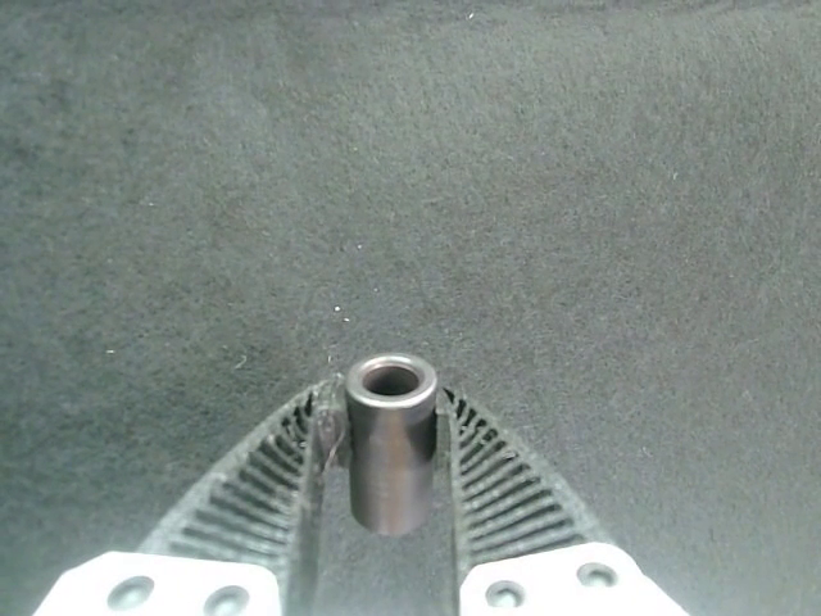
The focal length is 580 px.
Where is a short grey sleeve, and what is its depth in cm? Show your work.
Pixel: (391, 443)
Edge pixels: (391, 353), (391, 535)
Apparent size = 535 - 353 = 182 px
Physical size ≈ 4.1 cm
Depth = focal length * physical size / apparent size = 580 * 4.1 / 182 = 13.1 cm
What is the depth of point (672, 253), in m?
0.212
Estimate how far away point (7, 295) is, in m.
0.139
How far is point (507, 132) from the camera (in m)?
0.201
